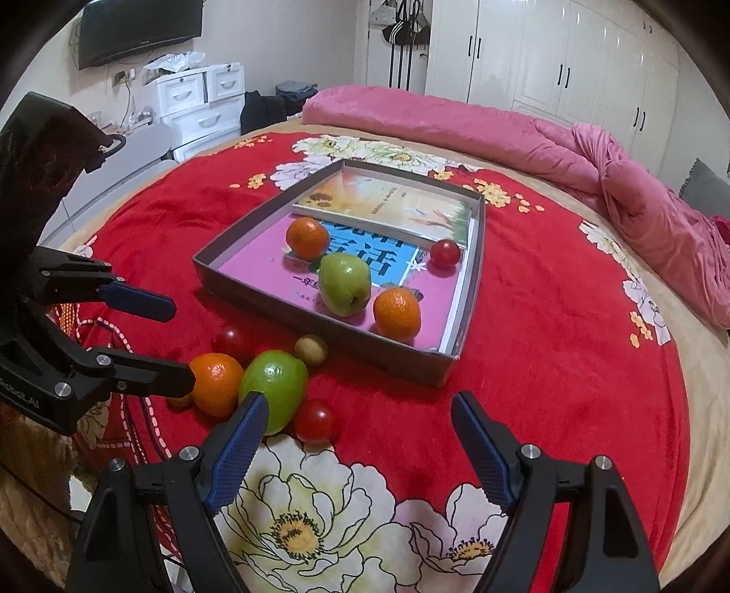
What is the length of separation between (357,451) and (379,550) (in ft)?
0.208

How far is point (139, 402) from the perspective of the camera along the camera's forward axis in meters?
0.157

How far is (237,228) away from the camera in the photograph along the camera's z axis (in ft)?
0.811

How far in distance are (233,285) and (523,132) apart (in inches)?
32.54

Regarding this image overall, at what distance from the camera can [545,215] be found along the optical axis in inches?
13.99

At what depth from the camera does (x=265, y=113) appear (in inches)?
49.58

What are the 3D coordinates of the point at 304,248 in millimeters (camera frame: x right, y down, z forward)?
(-50, -61, 235)

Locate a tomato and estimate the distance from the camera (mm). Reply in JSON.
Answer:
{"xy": [315, 420], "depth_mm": 154}

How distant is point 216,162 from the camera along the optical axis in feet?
1.433

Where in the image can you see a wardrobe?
(570, 59)

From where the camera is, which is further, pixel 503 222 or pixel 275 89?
pixel 275 89

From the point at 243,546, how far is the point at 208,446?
9.9 centimetres

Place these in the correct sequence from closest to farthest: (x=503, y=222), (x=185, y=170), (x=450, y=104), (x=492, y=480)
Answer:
1. (x=492, y=480)
2. (x=503, y=222)
3. (x=185, y=170)
4. (x=450, y=104)

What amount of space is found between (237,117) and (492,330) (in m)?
1.708

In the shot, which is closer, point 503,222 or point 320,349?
point 320,349

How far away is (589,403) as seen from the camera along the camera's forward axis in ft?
0.533

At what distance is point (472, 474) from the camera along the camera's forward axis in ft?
0.451

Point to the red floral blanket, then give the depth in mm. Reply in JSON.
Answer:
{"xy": [570, 342], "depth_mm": 206}

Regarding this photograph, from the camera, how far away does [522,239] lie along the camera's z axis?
308 millimetres

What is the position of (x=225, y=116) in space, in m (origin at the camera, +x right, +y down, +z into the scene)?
(-0.748, -1.114, 1.096)

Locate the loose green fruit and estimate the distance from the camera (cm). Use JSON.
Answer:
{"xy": [274, 388], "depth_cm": 14.8}
